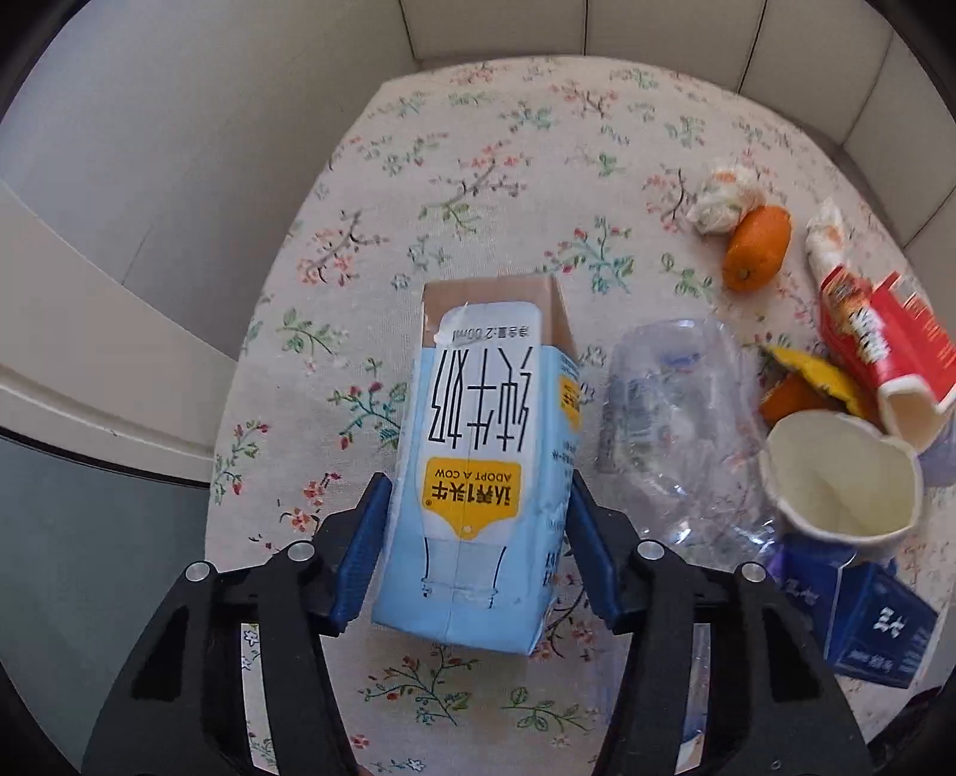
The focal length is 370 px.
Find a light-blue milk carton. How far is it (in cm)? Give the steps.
Pixel: (493, 421)
Endpoints: (399, 443), (572, 471)
Span in the image = sqrt((572 - 399)**2 + (471 - 443)**2) = 175 px
Actual span ~ 5.1 cm
Depth = focal length * actual span / span in the image = 370 * 5.1 / 175 = 10.8 cm
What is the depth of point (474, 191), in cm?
19.2
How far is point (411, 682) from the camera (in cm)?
11.8
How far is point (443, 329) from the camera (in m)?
0.12
